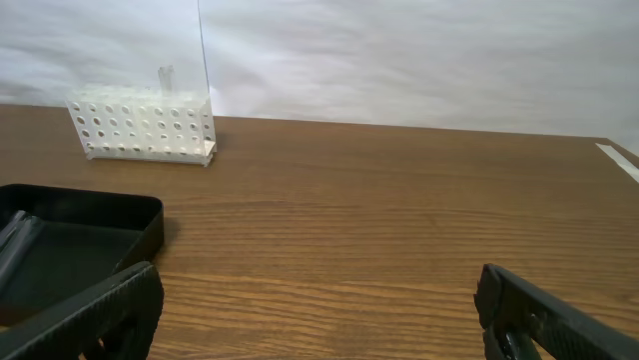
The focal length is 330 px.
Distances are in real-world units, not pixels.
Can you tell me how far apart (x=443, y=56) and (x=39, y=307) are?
0.624 meters

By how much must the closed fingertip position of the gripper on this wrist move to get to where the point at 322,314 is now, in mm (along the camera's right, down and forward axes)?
(4, 82, 181)

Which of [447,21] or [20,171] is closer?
[20,171]

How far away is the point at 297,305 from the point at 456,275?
0.534 feet

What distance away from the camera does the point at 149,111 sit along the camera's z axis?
0.437 meters

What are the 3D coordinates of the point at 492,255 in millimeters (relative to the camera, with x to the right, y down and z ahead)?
(189, 78, 352)

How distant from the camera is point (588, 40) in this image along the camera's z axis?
1.778 ft

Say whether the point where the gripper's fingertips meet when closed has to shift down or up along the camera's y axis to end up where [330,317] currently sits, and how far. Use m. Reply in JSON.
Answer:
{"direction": "down", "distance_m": 0.084}

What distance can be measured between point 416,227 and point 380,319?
5.43 inches

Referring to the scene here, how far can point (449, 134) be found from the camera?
0.614 meters

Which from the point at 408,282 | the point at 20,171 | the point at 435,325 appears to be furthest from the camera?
the point at 20,171

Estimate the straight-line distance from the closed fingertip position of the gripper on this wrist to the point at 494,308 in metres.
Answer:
0.049

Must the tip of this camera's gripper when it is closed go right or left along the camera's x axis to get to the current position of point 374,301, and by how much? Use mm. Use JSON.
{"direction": "right", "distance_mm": 51}

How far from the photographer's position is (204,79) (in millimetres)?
594

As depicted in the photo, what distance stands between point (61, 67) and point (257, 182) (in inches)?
17.98

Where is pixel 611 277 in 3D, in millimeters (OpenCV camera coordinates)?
(301, 97, 334)

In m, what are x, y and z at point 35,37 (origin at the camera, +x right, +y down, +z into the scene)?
(-0.486, -0.250, 0.559)

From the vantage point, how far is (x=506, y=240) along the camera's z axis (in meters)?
0.374

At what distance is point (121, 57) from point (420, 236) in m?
0.582

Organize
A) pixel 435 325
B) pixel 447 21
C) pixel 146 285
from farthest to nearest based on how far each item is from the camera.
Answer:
pixel 447 21 → pixel 435 325 → pixel 146 285

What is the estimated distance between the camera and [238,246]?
34.4 cm

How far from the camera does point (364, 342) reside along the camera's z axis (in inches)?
10.31

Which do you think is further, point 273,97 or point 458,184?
point 273,97

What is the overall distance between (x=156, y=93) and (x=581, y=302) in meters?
0.555

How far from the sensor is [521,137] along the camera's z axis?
0.618 meters

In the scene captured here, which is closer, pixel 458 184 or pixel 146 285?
pixel 146 285

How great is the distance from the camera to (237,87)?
1.972 feet
